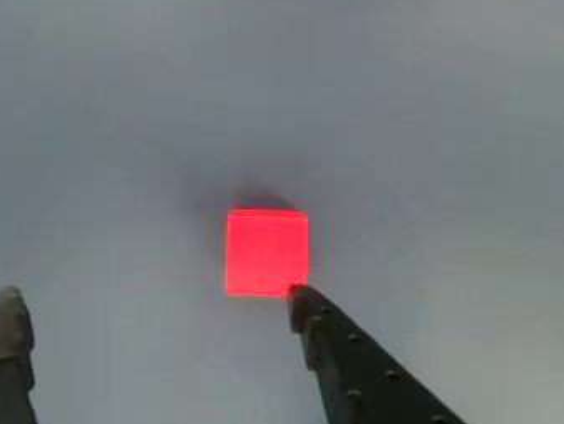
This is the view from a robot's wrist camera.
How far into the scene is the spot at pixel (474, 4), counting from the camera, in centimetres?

16.3 centimetres.

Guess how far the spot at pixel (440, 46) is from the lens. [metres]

0.163 metres.

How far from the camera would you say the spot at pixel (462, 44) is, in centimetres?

16.3 centimetres.

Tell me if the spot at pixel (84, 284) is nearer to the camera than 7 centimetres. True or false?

False.

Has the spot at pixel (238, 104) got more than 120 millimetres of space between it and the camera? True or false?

True.

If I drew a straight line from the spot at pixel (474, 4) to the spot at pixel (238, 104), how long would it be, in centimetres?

9.7 centimetres.

